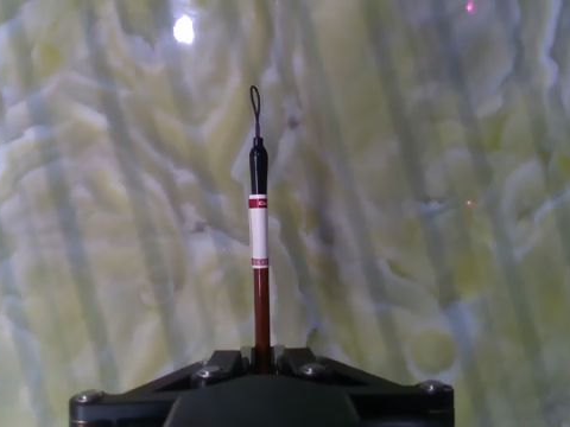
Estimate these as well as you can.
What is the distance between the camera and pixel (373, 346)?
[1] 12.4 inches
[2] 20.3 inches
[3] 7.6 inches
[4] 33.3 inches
[1]

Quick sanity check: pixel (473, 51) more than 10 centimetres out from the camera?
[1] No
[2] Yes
[2]

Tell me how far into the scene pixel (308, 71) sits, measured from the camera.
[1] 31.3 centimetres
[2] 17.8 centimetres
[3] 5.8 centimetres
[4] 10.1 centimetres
[1]

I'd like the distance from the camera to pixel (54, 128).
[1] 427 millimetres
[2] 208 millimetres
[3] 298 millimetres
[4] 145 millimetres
[3]

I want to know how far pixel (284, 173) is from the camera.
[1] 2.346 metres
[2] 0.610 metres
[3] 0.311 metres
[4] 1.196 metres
[3]

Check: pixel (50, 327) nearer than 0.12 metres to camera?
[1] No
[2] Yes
[1]

